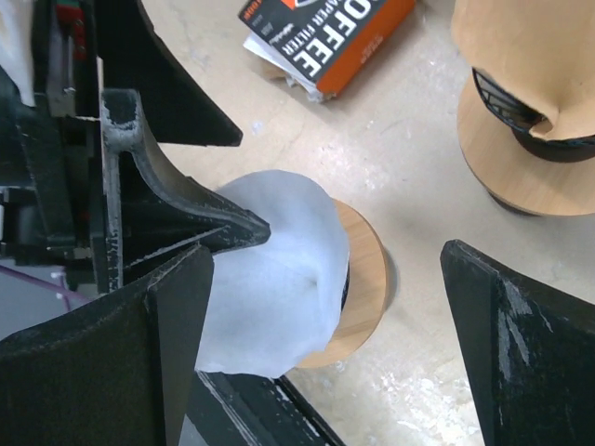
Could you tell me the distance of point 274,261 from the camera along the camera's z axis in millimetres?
213

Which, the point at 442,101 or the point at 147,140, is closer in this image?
the point at 147,140

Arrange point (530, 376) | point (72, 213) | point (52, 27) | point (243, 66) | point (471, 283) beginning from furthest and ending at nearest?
point (243, 66) > point (72, 213) > point (52, 27) > point (471, 283) > point (530, 376)

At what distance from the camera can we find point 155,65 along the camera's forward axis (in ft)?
0.651

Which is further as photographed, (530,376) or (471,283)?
(471,283)

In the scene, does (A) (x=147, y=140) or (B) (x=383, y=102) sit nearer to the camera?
(A) (x=147, y=140)

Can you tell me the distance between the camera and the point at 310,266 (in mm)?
206

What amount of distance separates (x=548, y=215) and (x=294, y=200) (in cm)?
14.3

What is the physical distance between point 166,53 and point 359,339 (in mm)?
195

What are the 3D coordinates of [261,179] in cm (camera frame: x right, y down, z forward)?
(-1.8, -2.2, 21.1)

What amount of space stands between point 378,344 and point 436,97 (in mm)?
250

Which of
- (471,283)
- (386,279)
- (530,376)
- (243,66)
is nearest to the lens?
(530,376)

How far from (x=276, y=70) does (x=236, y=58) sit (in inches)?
2.95

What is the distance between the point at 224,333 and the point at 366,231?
11.1 centimetres

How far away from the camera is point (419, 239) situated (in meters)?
0.383

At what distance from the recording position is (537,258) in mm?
338

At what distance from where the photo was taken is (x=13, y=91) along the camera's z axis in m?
0.129

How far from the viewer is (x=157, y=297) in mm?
106

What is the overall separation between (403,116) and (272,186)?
0.798 feet

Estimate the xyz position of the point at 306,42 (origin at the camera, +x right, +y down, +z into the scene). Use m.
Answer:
(0.009, -0.177, 0.397)

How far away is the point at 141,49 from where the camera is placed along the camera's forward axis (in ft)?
0.625

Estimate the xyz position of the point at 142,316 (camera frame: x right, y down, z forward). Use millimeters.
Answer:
(-37, 22, 98)

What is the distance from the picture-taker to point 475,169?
9.27 inches
